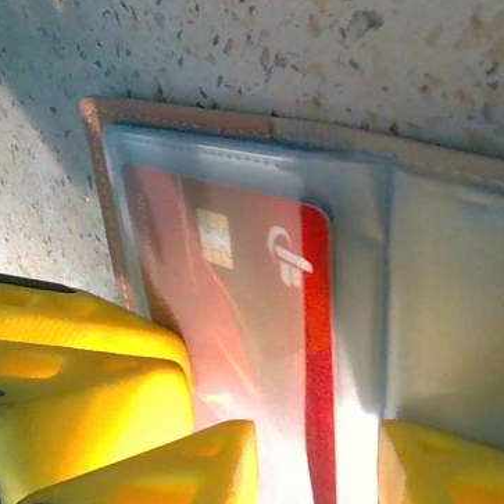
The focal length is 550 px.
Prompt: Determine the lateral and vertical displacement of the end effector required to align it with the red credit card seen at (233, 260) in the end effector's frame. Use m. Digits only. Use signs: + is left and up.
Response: (+0.016, +0.024)

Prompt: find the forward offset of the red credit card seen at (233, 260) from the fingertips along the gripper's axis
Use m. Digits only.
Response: 0.023

